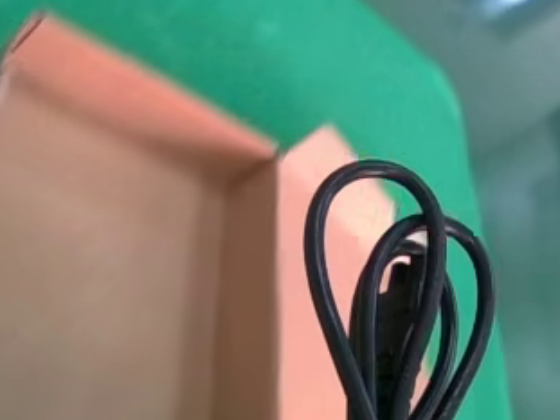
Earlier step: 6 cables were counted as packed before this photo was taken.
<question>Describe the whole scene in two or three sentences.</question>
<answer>An open cardboard box with its flaps spread sits on a green surface, and the part of its inside in view looks empty. In front of it, at the lower right, is a looped black cable that is in sharper focus than the rest. The area beyond the green surface is grey and blurry.</answer>
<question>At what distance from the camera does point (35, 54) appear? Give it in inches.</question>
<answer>I'd say 16.2 inches.</answer>
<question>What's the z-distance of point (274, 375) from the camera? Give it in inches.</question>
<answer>Point (274, 375) sits about 15.8 inches away.</answer>
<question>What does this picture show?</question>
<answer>It shows a coiled dark cord held up near an open cardboard carton on a green surface.</answer>
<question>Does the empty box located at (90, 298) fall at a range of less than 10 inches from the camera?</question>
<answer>No.</answer>
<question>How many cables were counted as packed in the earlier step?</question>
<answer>6 cables</answer>
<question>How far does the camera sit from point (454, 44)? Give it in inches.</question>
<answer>Somewhere near 119.8 inches.</answer>
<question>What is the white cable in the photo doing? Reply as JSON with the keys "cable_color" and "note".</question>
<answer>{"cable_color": "black", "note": "The cable is black, not white, and it is bent into loops."}</answer>
